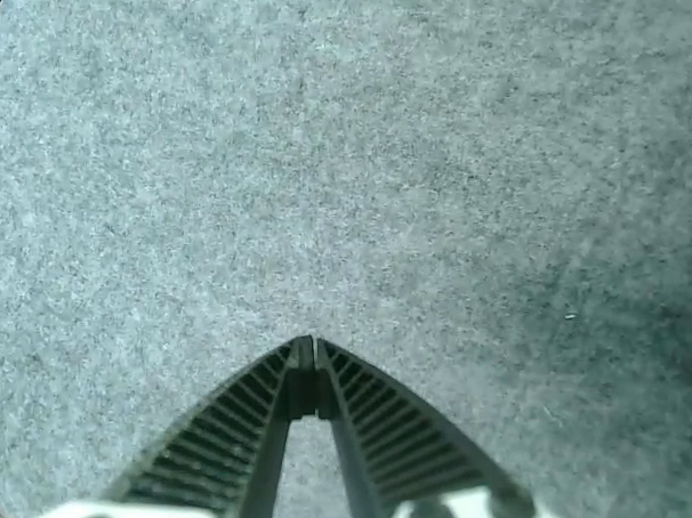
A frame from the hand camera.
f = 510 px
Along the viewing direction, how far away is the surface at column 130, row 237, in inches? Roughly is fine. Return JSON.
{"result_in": 11}
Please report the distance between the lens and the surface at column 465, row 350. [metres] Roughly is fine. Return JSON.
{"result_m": 0.22}
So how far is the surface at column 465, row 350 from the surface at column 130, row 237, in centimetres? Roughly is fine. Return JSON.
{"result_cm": 18}
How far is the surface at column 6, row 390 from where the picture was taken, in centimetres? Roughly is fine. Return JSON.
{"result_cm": 27}
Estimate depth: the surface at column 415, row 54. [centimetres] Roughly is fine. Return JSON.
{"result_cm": 24}
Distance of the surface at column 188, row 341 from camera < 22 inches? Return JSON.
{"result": true}
